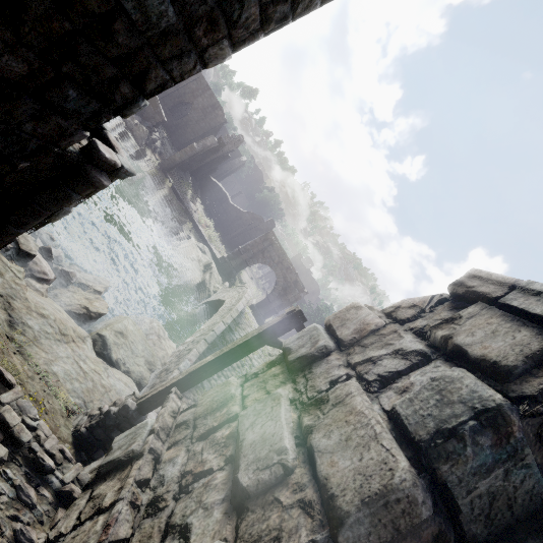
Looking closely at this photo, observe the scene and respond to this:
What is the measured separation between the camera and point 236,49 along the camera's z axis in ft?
11.8

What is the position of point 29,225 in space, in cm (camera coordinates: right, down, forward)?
(-365, -69, 518)

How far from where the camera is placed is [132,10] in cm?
252

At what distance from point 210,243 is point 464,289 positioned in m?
31.2

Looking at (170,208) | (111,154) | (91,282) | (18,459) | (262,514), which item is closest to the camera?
(262,514)

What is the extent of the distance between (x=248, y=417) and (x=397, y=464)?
160 cm

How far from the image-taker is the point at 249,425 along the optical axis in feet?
9.66

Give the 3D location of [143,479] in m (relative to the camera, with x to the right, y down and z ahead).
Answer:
(-1.16, 1.91, 2.99)

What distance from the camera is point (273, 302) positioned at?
32993 mm

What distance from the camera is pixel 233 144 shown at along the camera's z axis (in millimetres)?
36456

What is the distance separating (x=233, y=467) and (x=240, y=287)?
19021 millimetres

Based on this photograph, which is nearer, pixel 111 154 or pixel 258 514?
pixel 258 514

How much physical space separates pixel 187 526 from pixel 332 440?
1226mm

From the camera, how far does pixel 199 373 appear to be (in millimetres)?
6103

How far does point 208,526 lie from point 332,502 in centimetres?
98

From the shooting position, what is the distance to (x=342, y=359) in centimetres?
323

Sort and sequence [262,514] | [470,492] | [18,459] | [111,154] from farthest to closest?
[111,154]
[18,459]
[262,514]
[470,492]

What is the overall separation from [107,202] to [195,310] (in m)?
8.78

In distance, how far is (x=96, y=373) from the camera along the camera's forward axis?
814 centimetres

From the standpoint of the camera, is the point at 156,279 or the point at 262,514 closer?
the point at 262,514

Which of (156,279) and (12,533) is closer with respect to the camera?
(12,533)

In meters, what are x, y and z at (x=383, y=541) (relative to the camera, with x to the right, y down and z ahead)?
(0.61, 1.47, 1.70)

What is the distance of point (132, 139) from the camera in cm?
2733
